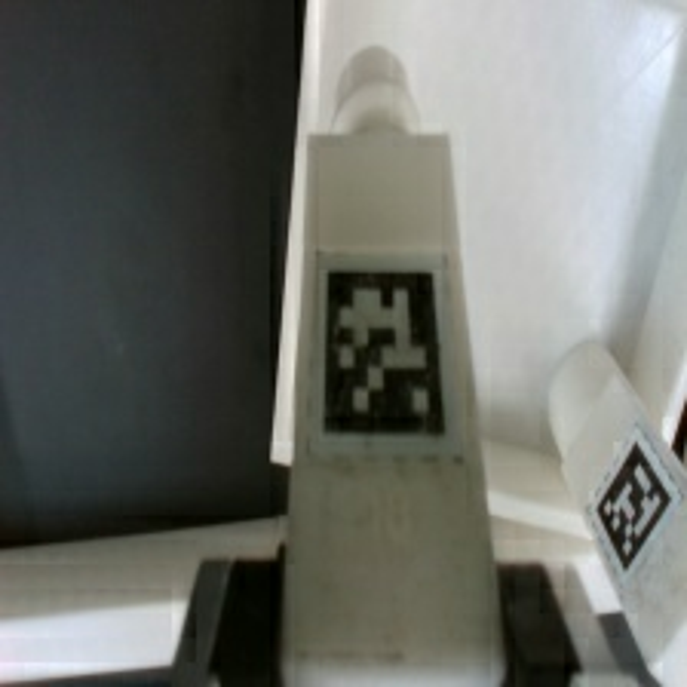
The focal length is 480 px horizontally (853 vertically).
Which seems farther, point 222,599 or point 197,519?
point 197,519

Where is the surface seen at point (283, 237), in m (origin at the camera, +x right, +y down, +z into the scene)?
(-0.028, -0.024, 0.208)

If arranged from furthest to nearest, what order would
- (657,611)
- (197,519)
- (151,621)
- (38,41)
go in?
(197,519) → (151,621) → (38,41) → (657,611)

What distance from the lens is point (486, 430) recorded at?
232mm

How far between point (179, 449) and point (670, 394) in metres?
0.220

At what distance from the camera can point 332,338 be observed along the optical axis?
0.080m

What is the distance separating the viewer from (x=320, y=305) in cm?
8.2

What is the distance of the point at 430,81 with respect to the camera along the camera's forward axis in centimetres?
19.3

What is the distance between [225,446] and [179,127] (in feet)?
0.282

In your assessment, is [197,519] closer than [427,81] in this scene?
No

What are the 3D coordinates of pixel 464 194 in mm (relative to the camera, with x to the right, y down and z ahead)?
(49, -34, 204)

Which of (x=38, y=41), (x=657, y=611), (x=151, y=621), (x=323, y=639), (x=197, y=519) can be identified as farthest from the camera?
(x=197, y=519)

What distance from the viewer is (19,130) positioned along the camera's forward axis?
0.193m

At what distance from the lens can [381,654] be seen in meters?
0.066

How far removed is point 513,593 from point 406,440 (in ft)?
0.072

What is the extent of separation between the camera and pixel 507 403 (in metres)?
0.229

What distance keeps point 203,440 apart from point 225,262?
53 millimetres

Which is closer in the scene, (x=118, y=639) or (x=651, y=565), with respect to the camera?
(x=651, y=565)

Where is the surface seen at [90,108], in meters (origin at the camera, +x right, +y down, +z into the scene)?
(-0.102, -0.051, 0.193)

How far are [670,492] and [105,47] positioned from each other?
226mm

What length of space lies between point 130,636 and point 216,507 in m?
0.048

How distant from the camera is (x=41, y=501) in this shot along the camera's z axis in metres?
0.236

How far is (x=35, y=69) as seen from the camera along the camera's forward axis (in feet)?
0.617
